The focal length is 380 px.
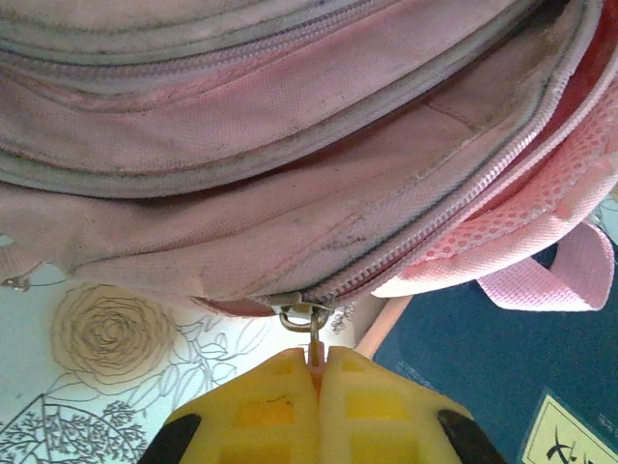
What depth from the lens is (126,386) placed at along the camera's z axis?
13.1 centimetres

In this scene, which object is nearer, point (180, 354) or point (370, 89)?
point (370, 89)

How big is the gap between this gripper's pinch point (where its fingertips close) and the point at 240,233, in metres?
0.040

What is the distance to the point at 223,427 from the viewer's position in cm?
6.0

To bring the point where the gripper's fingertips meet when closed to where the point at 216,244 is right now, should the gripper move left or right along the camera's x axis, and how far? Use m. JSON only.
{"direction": "left", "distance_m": 0.026}

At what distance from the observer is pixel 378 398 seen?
7.1 cm

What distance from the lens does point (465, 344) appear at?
0.507ft

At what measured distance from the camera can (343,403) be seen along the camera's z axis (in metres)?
0.068

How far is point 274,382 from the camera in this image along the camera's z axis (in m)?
0.074

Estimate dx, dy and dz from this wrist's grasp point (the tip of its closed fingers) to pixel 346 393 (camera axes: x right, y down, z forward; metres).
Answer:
(0.005, -0.004, -0.023)

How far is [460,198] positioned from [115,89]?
0.091 metres

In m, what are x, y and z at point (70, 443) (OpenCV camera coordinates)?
(-0.081, 0.071, 0.125)

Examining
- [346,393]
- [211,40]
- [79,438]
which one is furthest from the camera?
[79,438]

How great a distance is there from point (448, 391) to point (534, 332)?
5.3cm

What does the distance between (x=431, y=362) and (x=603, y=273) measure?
89 millimetres

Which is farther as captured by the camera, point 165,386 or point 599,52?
point 165,386

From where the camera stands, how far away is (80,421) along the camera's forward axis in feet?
0.413

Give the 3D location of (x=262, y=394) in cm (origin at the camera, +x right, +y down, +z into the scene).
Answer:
(-1.0, 3.1, 7.2)

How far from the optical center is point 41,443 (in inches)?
4.82

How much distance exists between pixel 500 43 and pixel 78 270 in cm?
14.7

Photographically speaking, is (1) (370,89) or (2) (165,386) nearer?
(1) (370,89)

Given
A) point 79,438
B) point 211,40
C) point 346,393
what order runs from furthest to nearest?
point 79,438 → point 211,40 → point 346,393

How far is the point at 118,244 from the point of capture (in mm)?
98

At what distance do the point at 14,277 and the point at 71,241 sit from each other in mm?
43

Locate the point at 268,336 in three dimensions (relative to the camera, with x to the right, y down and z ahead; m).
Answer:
(-0.017, 0.040, 0.146)

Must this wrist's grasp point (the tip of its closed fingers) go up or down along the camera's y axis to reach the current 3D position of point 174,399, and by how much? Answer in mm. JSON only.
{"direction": "down", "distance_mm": 26}

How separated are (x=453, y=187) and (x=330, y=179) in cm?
3.2
